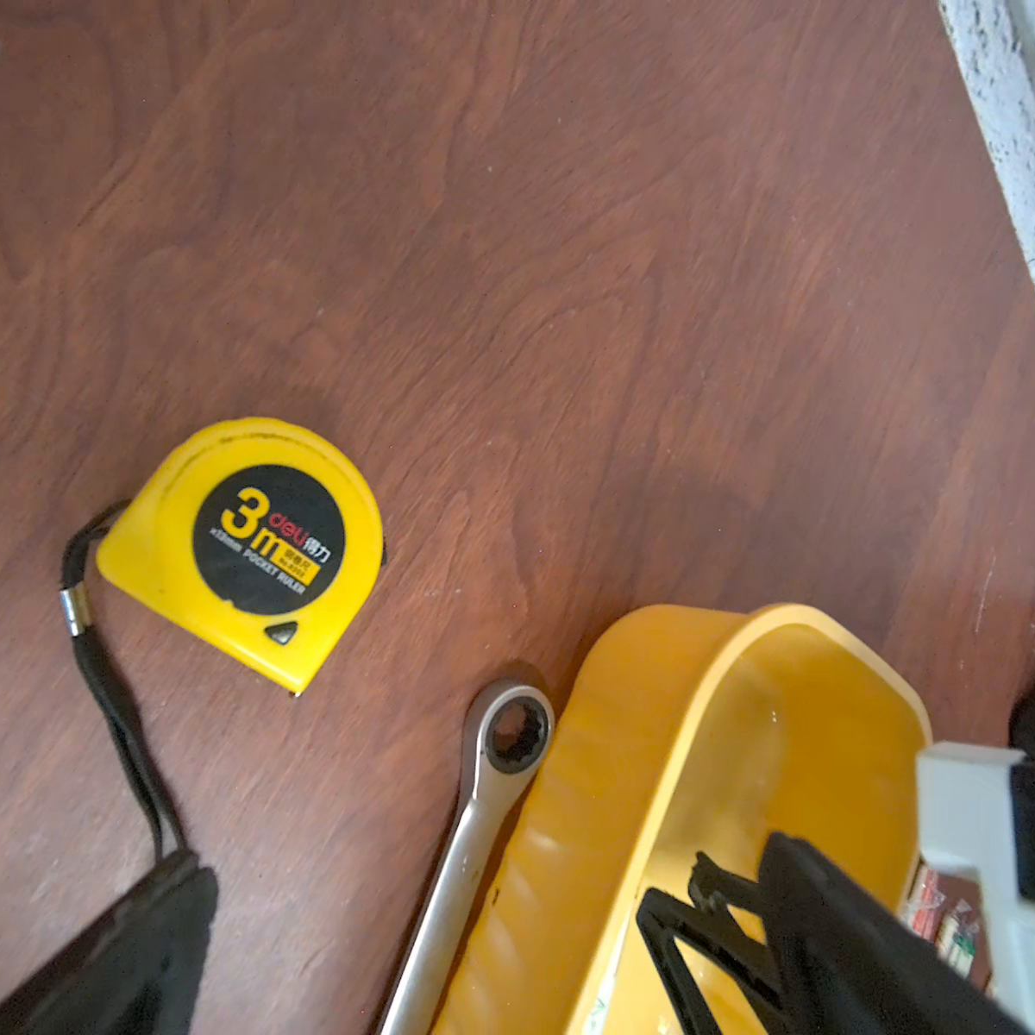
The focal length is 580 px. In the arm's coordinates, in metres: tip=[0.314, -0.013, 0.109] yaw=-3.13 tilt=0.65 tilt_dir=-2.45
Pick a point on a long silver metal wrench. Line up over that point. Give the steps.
Long silver metal wrench: pixel (509, 717)
Spot straight below the gripper: (337, 679)
Error right in the image ≈ 0.062 m
Error up in the image ≈ -0.024 m
Image right, in the arm's axes = (cos(yaw), sin(yaw)) = (cos(-3.13), sin(-3.13)) = (-1.000, -0.012)
Image up, in the arm's axes = (-sin(yaw), cos(yaw)) = (0.012, -1.000)
Move = error right * image right + error up * image up = 0.062 * (-1.000, -0.012) + (-0.024) * (0.012, -1.000) = (-0.062, 0.023) m
Target = tip + move = (0.314, -0.013) + (-0.062, 0.023) = (0.252, 0.010) m
Length of the move = sqrt((-0.062)^2 + 0.023^2) = 0.066 m
Lined up already (within 0.02 m)? 0.066 >= 0.02, so no
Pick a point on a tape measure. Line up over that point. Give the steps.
Tape measure: pixel (244, 544)
Spot straight below the gripper: (337, 679)
Error right in the image ≈ -0.029 m
Error up in the image ≈ 0.042 m
Image right, in the arm's axes = (cos(yaw), sin(yaw)) = (cos(-3.13), sin(-3.13)) = (-1.000, -0.012)
Image up, in the arm's axes = (-sin(yaw), cos(yaw)) = (0.012, -1.000)
Move = error right * image right + error up * image up = -0.029 * (-1.000, -0.012) + 0.042 * (0.012, -1.000) = (0.030, -0.042) m
Target = tip + move = (0.314, -0.013) + (0.030, -0.042) = (0.344, -0.055) m
Length of the move = sqrt(0.030^2 + (-0.042)^2) = 0.052 m
Lined up already (within 0.02 m)? 0.052 >= 0.02, so no
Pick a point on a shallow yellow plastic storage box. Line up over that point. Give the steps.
Shallow yellow plastic storage box: pixel (739, 727)
Spot straight below the gripper: (337, 679)
Error right in the image ≈ 0.184 m
Error up in the image ≈ -0.051 m
Image right, in the arm's axes = (cos(yaw), sin(yaw)) = (cos(-3.13), sin(-3.13)) = (-1.000, -0.012)
Image up, in the arm's axes = (-sin(yaw), cos(yaw)) = (0.012, -1.000)
Move = error right * image right + error up * image up = 0.184 * (-1.000, -0.012) + (-0.051) * (0.012, -1.000) = (-0.185, 0.049) m
Target = tip + move = (0.314, -0.013) + (-0.185, 0.049) = (0.129, 0.036) m
Length of the move = sqrt((-0.185)^2 + 0.049^2) = 0.191 m
Lined up already (within 0.02 m)? 0.191 >= 0.02, so no
